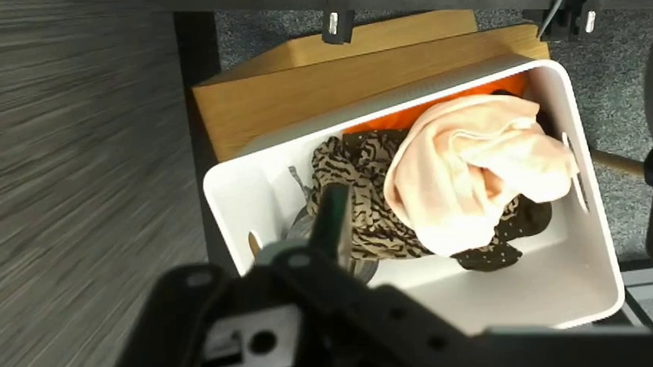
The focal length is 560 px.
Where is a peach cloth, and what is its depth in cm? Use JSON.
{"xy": [477, 156], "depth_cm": 59.7}
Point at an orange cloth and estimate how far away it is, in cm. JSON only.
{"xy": [514, 87], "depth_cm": 65.7}
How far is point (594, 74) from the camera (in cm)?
133.9
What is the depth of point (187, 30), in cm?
112.4
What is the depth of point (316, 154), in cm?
71.1
